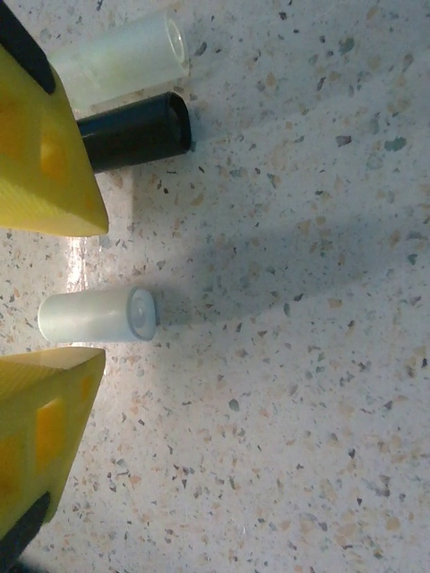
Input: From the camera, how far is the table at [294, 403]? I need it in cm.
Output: about 9.5 cm
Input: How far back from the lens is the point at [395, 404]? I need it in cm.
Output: about 8.7 cm
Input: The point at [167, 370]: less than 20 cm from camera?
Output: yes
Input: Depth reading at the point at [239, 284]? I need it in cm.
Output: about 9.7 cm
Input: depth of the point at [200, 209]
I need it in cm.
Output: about 9.8 cm
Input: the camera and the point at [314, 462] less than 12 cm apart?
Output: yes
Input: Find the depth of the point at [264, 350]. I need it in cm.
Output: about 9.6 cm
